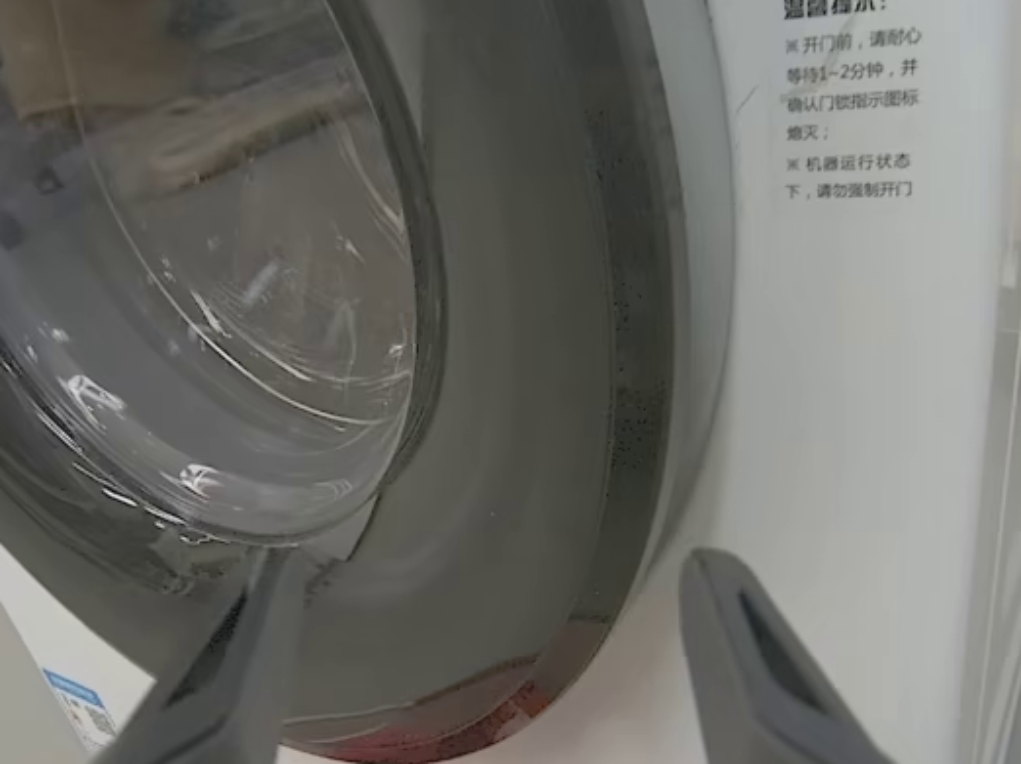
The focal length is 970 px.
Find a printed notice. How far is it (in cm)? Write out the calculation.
Location: (855, 106)
Endpoints: (780, 95), (924, 99)
Span in pixels = √((924 − 780)² + (99 − 95)²) = 144 px
Actual span ≈ 3.2 cm
Depth = focal length × actual span / span in pixels = 970 × 3.2 / 144 = 21.6 cm
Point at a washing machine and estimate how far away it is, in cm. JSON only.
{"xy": [411, 96], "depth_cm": 24.4}
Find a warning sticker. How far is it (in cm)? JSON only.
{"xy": [81, 702], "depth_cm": 70.6}
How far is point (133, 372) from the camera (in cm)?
50.5
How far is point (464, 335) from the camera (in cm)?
27.9
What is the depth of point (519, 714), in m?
0.347
